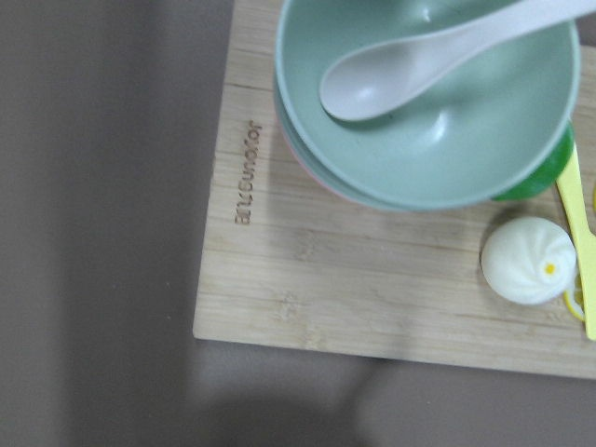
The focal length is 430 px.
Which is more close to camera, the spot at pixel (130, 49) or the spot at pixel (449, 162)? the spot at pixel (449, 162)
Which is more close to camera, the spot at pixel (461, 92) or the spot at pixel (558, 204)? the spot at pixel (461, 92)
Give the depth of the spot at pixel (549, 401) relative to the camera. 0.337 m
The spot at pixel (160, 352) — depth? 0.314 m
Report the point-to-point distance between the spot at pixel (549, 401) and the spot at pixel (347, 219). 0.221 m
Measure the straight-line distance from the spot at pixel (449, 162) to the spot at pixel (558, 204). 0.139 m
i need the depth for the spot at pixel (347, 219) 0.297 m
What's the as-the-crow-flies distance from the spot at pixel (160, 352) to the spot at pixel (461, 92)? 0.264 m
